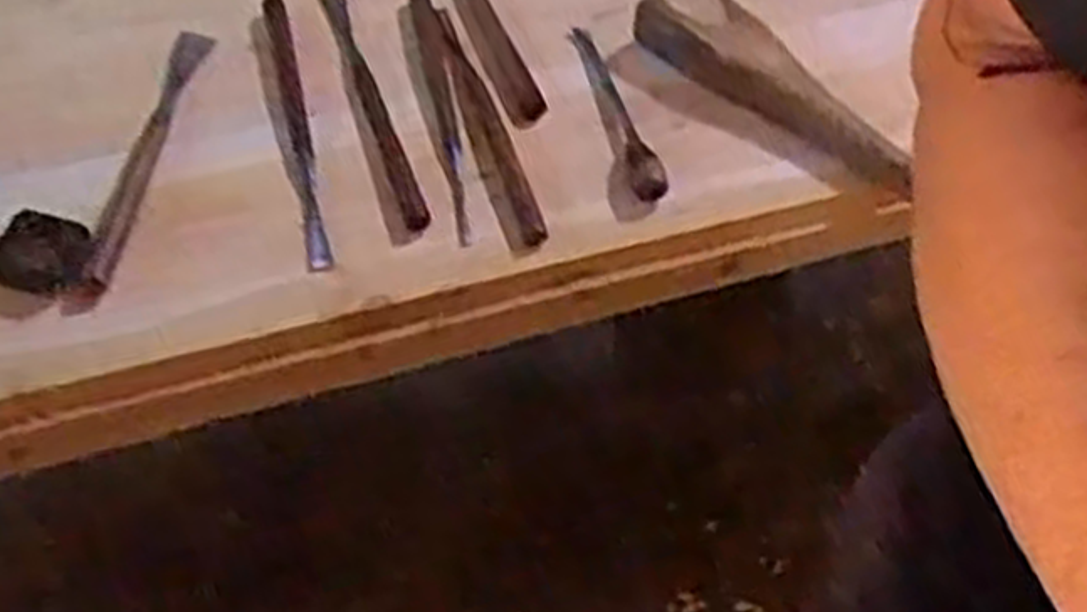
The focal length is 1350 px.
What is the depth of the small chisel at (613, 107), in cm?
99.6
